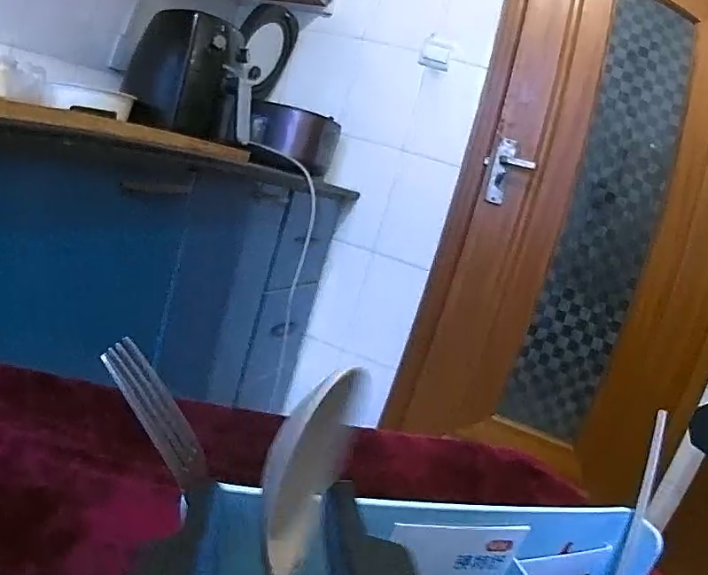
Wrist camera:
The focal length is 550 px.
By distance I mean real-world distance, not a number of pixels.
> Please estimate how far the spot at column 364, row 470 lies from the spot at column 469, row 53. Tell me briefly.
I get 1.32 meters.
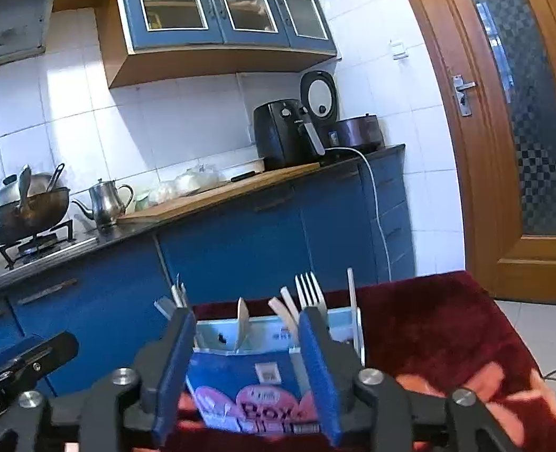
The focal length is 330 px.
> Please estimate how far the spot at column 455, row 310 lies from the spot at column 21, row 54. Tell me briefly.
I get 1.47 meters.
